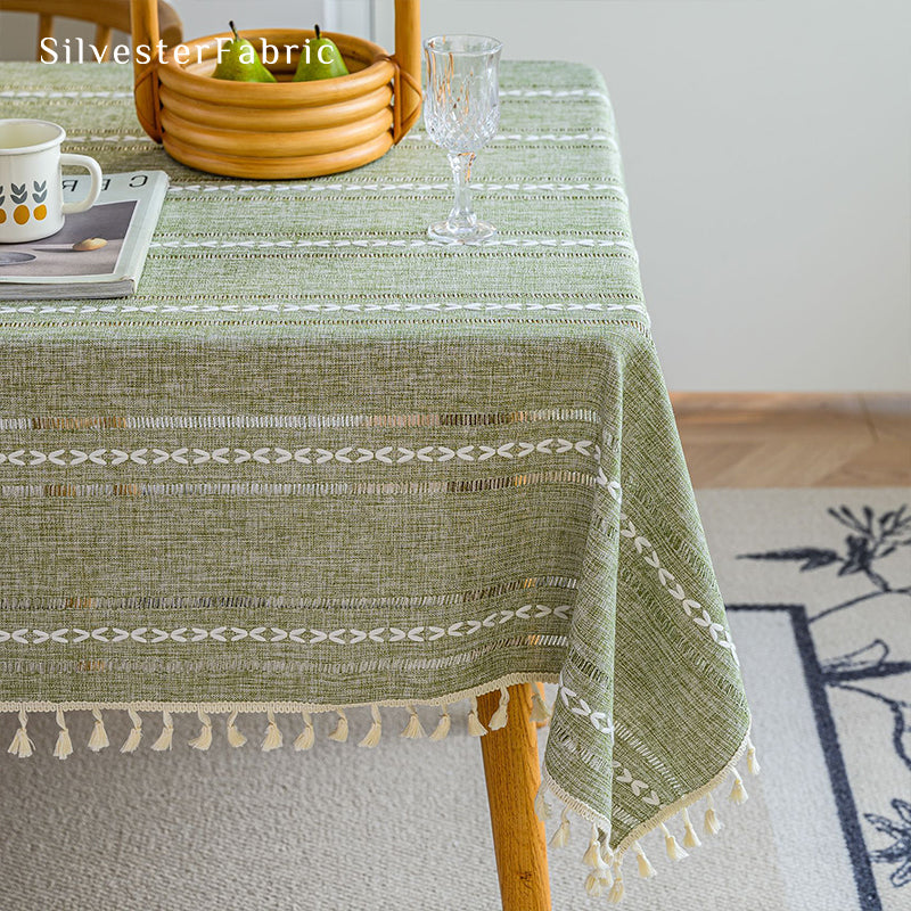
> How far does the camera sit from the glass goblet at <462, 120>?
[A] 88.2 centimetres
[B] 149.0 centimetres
B
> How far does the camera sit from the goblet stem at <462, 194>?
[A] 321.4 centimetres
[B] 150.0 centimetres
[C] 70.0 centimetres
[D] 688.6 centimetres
B
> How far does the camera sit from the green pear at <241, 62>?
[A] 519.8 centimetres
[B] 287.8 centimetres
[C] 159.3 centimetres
C
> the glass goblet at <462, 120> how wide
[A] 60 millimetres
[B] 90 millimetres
A
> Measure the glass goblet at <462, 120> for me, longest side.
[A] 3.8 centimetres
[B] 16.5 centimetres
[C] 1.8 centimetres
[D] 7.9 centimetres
B
